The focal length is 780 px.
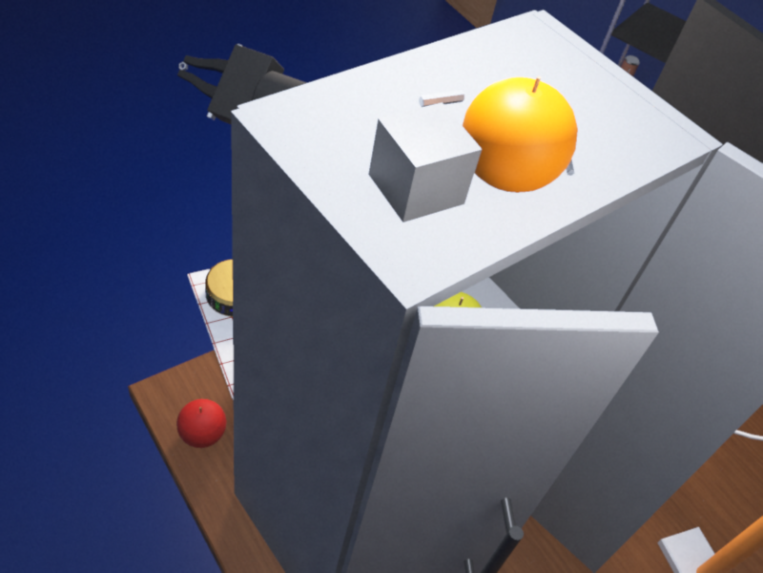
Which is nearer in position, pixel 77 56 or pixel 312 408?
pixel 312 408

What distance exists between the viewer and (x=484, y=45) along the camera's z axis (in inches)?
23.63

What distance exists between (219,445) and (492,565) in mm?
469

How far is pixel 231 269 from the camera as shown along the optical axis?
1.122m

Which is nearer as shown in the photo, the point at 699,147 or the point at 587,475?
the point at 699,147

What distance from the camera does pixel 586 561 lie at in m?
0.945

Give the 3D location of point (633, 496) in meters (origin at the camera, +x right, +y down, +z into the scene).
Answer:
(0.264, 0.219, 0.819)

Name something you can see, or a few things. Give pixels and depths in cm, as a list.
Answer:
- block (422, 161): 43.6 cm

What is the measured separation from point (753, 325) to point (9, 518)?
1449mm

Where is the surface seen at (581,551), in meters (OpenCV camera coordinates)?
(0.240, 0.318, 0.941)

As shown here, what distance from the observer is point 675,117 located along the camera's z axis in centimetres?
57.4

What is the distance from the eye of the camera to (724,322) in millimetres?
629

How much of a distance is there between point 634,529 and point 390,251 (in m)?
0.556

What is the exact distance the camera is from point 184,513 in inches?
62.91

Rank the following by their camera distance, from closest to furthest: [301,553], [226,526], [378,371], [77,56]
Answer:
[378,371]
[301,553]
[226,526]
[77,56]

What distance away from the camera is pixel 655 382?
716mm

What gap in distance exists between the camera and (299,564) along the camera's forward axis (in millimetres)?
829

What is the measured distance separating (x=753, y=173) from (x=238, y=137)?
35.7cm
